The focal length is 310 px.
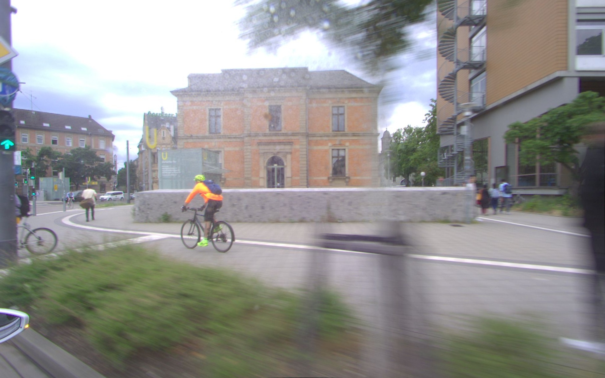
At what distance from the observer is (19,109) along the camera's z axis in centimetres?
617

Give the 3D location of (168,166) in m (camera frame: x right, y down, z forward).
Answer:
(-9.66, -1.93, 22.19)

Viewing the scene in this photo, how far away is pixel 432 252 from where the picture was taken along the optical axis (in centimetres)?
661

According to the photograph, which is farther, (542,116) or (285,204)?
(542,116)

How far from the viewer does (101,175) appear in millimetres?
78381

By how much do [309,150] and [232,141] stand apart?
778 cm

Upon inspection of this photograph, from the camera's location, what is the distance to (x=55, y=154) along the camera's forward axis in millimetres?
66103

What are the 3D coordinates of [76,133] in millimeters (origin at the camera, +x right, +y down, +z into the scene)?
(-54751, -14311, 74668)

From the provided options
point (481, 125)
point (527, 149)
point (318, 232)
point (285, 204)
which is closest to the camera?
point (318, 232)

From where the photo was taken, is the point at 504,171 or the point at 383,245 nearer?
the point at 383,245

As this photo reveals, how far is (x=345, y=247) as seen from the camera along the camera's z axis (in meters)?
7.33

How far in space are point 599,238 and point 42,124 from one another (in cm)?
9375

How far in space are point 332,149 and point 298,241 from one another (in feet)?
75.8

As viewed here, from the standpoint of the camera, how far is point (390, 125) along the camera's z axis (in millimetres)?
1962

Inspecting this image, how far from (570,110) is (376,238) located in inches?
605

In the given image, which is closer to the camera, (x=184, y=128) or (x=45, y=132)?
(x=184, y=128)

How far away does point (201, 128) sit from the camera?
3106 cm

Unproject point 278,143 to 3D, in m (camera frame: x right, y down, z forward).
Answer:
(-2.31, -4.70, 29.68)

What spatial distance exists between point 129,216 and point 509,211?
20.2 metres

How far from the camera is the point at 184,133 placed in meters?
31.1

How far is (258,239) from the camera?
8.76 metres

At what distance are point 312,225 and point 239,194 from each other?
12.0ft

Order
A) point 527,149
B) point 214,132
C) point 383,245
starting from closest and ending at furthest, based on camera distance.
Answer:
point 383,245 < point 527,149 < point 214,132
